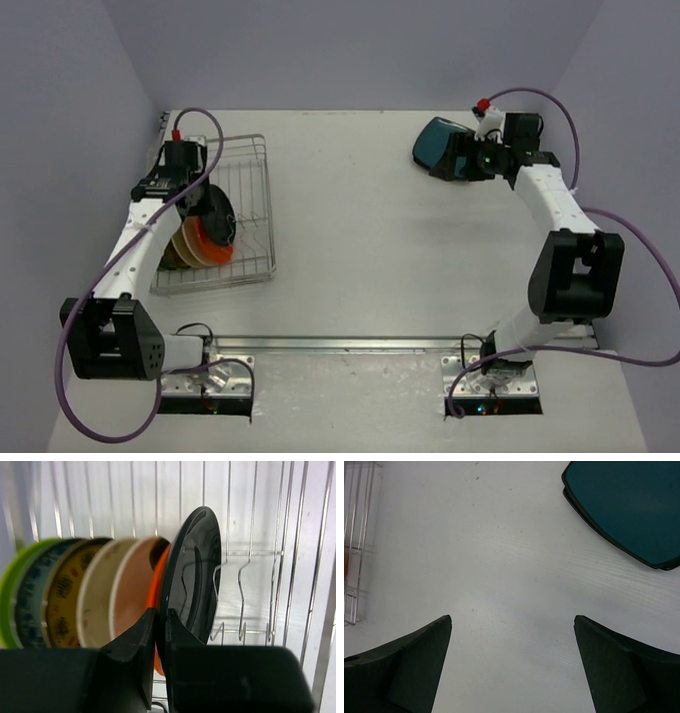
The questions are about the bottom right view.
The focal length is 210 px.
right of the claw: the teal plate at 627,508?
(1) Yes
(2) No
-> (1)
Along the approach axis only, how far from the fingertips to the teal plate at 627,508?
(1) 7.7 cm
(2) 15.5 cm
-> (2)
